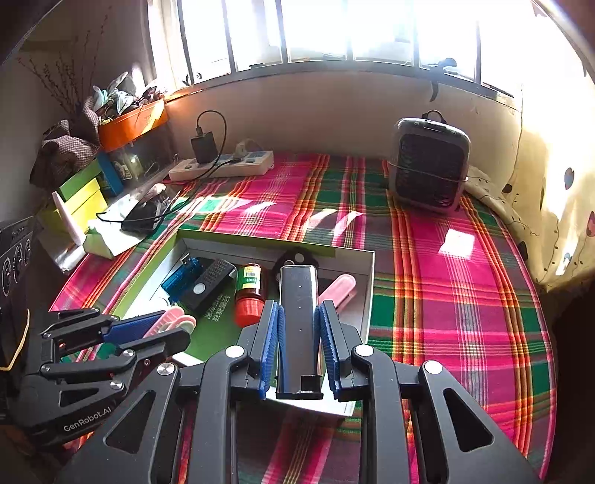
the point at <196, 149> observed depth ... 443 mm
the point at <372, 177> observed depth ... 392 mm
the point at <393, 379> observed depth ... 61 mm
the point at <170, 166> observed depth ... 584 mm
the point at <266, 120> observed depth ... 478 mm
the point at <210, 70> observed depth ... 448 mm
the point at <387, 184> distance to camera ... 373 mm
